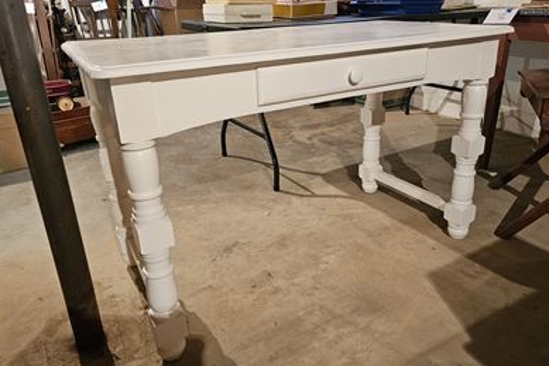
(1) At what distance from the camera does the blue plastic bin at (398, 0) appear? A rough figure will do.
Solution: Approximately 2.6 metres
(2) distance from the table top at (261, 45) to the surface at (43, 161)? A rough figure will do.
Solution: Approximately 0.6 metres
(3) For this image, determine the depth of the table top at (261, 45). A rough figure will do.
Solution: Approximately 1.5 metres
(4) I need to know which is nearer the camera, the surface at (43, 161) or the surface at (254, 322).
Solution: The surface at (43, 161)
(5) Which is nearer to us in this shot, the table apron at (285, 85) or the surface at (4, 273)?
Solution: The table apron at (285, 85)
(6) At what distance from the camera does the turned table leg at (155, 248) appear? A rough figure will do.
Solution: Approximately 1.4 metres
(7) If I drew a straight line from the blue plastic bin at (398, 0) to the turned table leg at (155, 248), how long would it be? A rough figure will do.
Solution: Approximately 1.7 metres
